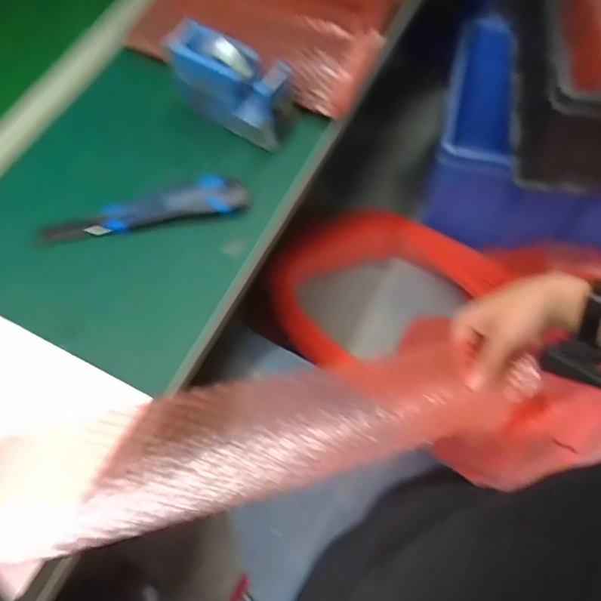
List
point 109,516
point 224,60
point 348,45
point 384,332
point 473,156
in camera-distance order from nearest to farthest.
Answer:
point 109,516 < point 224,60 < point 348,45 < point 473,156 < point 384,332

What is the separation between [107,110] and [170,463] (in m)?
0.38

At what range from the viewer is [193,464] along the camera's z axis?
0.38 metres

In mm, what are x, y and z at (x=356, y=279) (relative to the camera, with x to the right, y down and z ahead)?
(144, -53, 1240)

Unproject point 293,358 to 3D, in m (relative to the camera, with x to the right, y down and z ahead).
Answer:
(-0.009, 0.076, 0.641)

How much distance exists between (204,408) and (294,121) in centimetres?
34.0

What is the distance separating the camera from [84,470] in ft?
1.27

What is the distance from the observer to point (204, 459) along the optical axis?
38.0cm

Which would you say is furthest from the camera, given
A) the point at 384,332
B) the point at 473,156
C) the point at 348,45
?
the point at 384,332

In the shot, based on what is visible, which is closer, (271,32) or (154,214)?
(154,214)

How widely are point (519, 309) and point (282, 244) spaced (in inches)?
31.20

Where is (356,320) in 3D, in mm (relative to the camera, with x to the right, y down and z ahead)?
(149, 53, 1282)

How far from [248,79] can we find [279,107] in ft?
0.13

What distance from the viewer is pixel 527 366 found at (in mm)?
470

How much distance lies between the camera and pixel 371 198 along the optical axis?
5.129ft

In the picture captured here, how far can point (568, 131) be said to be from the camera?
2.541ft

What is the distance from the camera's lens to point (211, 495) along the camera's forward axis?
14.51 inches

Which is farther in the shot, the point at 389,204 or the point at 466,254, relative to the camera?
the point at 389,204

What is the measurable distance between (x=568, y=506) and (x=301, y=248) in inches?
38.11

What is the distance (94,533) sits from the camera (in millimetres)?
339

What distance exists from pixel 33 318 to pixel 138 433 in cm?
17.9

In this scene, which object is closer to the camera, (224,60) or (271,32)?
(224,60)

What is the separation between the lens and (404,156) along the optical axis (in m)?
1.30
